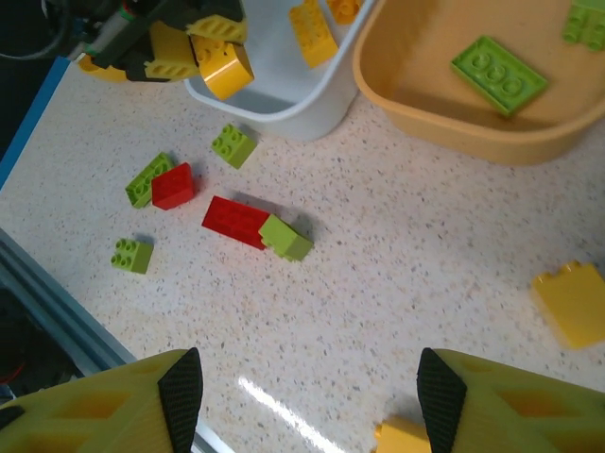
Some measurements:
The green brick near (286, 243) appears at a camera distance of 28.7 cm.
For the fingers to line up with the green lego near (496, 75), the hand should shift 13.9 cm right.
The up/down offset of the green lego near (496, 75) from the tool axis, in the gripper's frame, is 5.6 cm up.
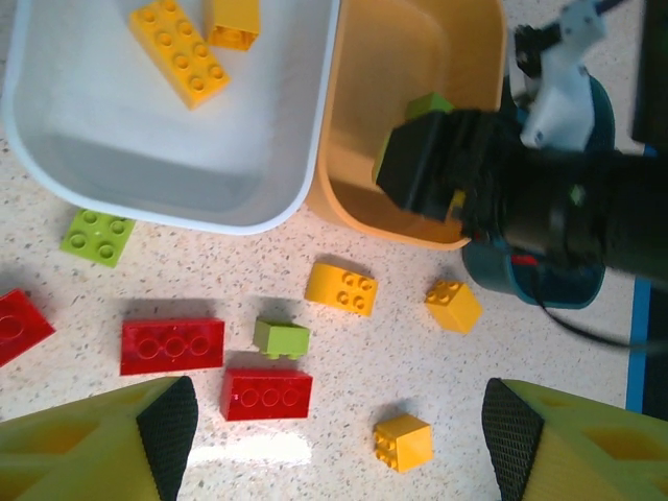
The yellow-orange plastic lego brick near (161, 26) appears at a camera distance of 25.8 cm.
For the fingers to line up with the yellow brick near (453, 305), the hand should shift 10.4 cm right.
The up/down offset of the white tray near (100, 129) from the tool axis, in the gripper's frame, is 2.4 cm up.
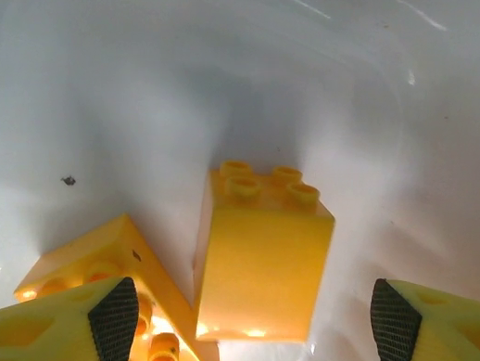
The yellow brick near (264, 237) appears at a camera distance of 8.6 cm.
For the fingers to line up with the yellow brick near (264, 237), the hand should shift 0.2 cm right.
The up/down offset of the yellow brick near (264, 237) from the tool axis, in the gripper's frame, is 1.9 cm up.
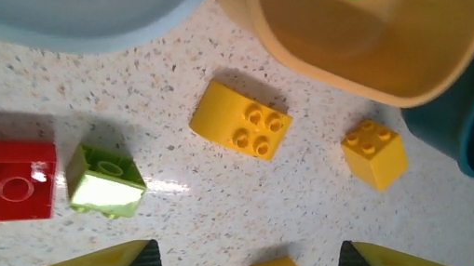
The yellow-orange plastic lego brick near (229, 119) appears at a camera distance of 20.6 cm.
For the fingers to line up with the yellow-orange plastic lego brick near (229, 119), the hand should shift 1.2 cm left.
